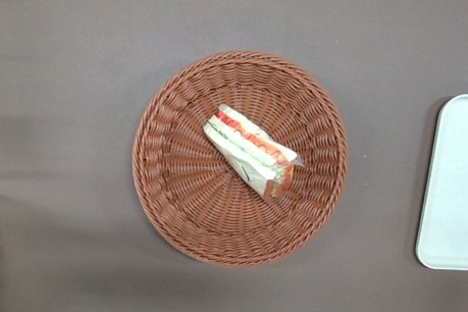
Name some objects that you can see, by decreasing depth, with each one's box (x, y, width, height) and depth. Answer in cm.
1. brown wicker basket: [133, 51, 215, 216], 59.2 cm
2. wrapped sandwich: [204, 104, 99, 98], 48.6 cm

